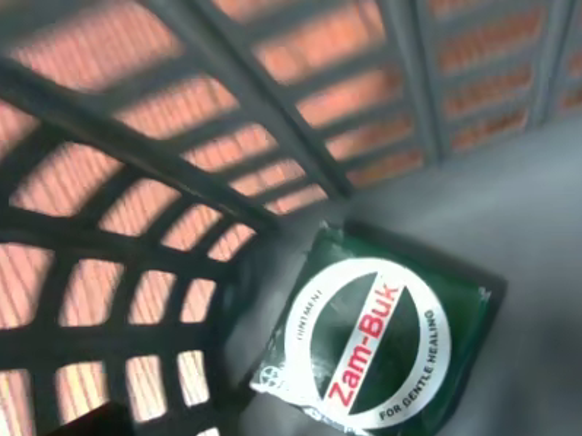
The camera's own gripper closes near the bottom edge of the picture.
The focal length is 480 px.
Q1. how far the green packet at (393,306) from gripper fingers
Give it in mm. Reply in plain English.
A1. The gap between the jaw tips and the green packet is about 68 millimeters.

